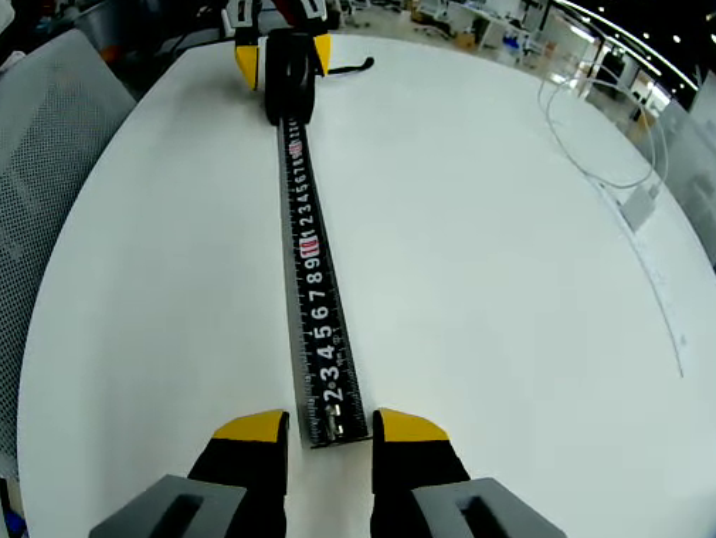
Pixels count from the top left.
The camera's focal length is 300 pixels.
> When you look at this picture and think about how far things are from the camera, which would you say is nearer, the blade at pixel (x=306, y=243) or the case at pixel (x=285, y=73)? Answer in JSON.
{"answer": "blade"}
> At what distance from the camera does the point at (x=485, y=383) appear? Report lengths in mm. Answer in JSON.
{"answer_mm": 147}
> i need the depth for the point at (x=528, y=173)
Report lengths in mm. Answer in JSON.
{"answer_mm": 263}
> Depth of the point at (x=220, y=250) from the viewer? Report lengths in mm. Answer in JSON.
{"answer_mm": 167}
> Please give distance of the case at pixel (x=285, y=73) from the point at (x=528, y=173). Report lengths in mm. Answer in JSON.
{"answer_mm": 253}
> The point at (x=176, y=259) — depth? Report lengths in mm. Answer in JSON.
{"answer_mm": 159}
> Please compare the point at (x=448, y=216) and the point at (x=366, y=364) and say which is nearer to the camera. Answer in JSON.
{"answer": "point at (x=366, y=364)"}
> Estimate the distance from the camera to the point at (x=370, y=269). Report lengths in mm. Answer in JSON.
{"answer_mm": 175}
